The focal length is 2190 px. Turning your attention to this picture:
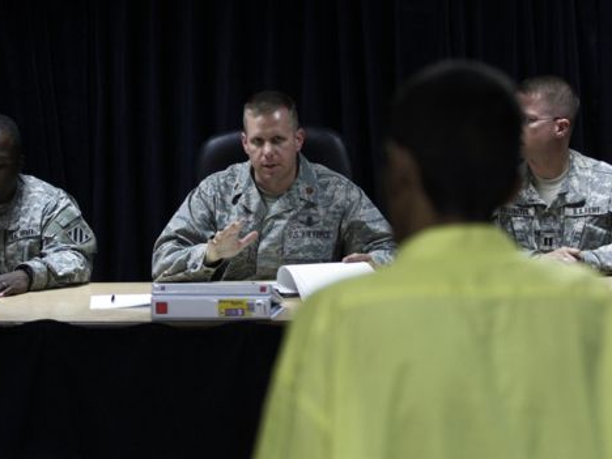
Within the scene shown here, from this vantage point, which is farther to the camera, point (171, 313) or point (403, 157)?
point (171, 313)

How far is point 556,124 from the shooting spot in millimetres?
6815

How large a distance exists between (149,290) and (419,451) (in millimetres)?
4371

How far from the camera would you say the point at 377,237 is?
692 centimetres

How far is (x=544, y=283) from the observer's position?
7.07ft

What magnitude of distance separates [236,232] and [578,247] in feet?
3.96

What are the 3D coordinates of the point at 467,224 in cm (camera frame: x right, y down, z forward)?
(16, -1, 216)

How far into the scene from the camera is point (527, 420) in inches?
84.3

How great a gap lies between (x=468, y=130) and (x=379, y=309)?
19cm

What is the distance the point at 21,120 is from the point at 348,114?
1359 millimetres

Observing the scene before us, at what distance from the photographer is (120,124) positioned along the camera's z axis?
29.0ft

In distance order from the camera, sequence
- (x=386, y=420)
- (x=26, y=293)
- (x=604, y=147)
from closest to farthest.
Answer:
(x=386, y=420) → (x=26, y=293) → (x=604, y=147)

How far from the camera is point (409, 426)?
211cm

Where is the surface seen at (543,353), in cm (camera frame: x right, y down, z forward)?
(23, 12, 214)

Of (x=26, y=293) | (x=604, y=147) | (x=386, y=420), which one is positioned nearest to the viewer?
(x=386, y=420)

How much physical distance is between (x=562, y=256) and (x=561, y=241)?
24.4 inches

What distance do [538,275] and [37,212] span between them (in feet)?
16.8

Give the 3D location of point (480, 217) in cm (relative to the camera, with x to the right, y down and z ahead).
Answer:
(17, -1, 217)

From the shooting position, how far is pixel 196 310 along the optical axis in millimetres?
5378

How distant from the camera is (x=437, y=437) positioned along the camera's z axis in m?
2.10

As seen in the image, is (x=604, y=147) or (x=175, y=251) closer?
(x=175, y=251)

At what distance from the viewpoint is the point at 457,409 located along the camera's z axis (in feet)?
6.92

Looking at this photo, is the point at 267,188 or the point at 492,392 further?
the point at 267,188
